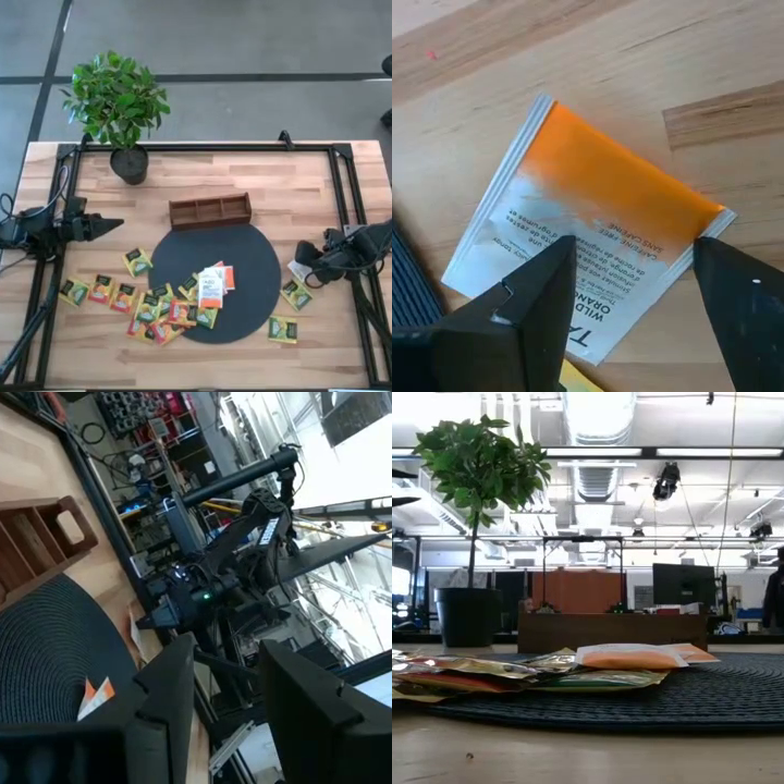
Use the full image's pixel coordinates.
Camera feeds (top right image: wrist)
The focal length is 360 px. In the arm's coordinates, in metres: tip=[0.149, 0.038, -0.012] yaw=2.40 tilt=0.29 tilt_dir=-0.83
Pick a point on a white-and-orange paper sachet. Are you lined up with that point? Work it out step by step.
White-and-orange paper sachet: at (590, 235)
Where the gripper would land: (645, 254)
Error right in the picture ≈ -0.018 m
Error up in the picture ≈ 0.004 m
Picture right, in the arm's axes = (cos(yaw), sin(yaw)) = (cos(2.40), sin(2.40)) = (-0.737, 0.675)
Picture up, in the arm's axes = (-sin(yaw), cos(yaw)) = (-0.675, -0.737)
Move = error right × picture right + error up × picture up = -0.018 × (-0.737, 0.675) + 0.004 × (-0.675, -0.737) = (0.011, -0.015) m
Goal = tip + move = (0.149, 0.038) + (0.011, -0.015) = (0.160, 0.023) m
Distance to move = √(0.011² + (-0.015)²) = 0.019 m
Lined up (within 0.02 m)? 0.019 < 0.02, so yes
